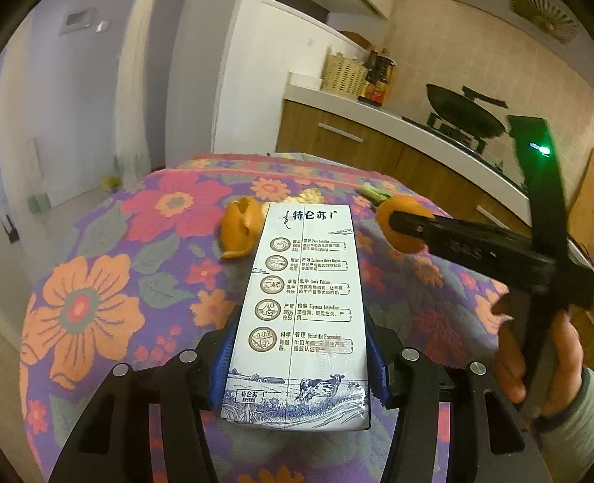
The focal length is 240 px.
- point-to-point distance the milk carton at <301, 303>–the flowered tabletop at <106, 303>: 0.146 meters
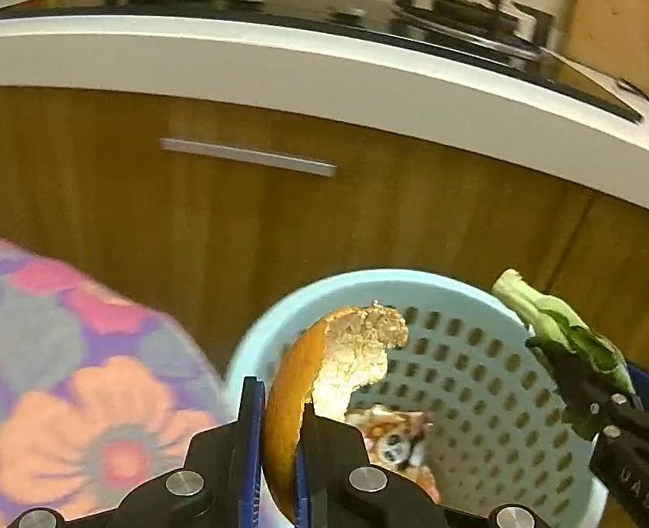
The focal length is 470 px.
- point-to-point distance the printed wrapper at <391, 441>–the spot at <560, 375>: 0.241 meters
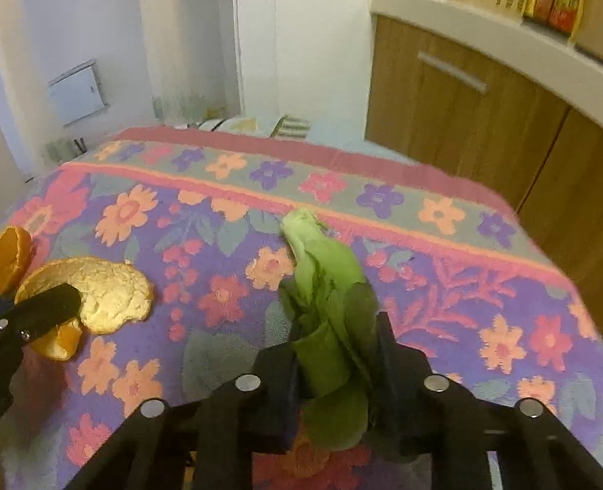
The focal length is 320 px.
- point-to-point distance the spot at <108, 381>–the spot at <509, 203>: 0.436 meters
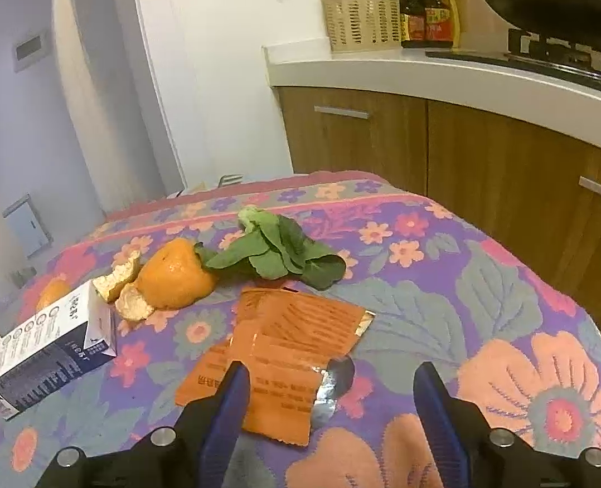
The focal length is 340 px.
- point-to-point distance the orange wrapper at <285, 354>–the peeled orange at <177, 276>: 0.120 meters
